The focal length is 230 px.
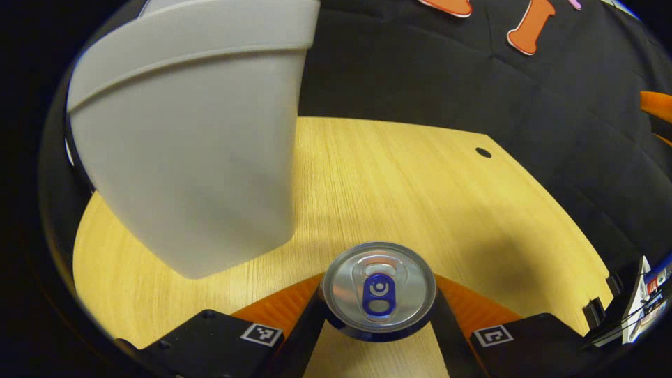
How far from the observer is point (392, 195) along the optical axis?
431 millimetres

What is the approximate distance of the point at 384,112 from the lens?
0.644 metres

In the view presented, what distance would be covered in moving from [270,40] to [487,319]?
236mm

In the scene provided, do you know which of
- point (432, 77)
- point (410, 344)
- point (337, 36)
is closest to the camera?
point (410, 344)

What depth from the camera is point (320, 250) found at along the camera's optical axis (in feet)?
1.060

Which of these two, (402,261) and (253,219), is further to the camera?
(253,219)

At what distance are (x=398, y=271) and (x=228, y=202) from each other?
0.181 metres

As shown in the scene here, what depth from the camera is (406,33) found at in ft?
1.345

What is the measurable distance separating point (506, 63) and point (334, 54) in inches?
21.77

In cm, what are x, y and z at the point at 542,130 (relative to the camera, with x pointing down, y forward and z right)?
(-31.2, 65.3, 91.5)

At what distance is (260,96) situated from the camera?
0.162 metres

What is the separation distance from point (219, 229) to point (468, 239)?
39.6cm

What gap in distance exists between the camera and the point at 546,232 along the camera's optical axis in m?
0.356

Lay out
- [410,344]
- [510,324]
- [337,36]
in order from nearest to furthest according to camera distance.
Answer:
[510,324]
[410,344]
[337,36]

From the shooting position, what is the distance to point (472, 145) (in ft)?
2.125

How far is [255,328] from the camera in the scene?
2.87 inches

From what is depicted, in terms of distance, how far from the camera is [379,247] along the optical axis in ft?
0.413

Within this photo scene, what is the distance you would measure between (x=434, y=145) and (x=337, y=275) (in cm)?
60.9

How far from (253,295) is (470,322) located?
26.6 centimetres

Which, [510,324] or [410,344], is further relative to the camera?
[410,344]

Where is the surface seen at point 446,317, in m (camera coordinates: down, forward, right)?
(0.076, 0.086, 0.053)

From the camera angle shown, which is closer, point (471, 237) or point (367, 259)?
point (367, 259)

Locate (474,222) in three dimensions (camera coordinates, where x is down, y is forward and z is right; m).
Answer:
(0.078, 0.383, 0.275)
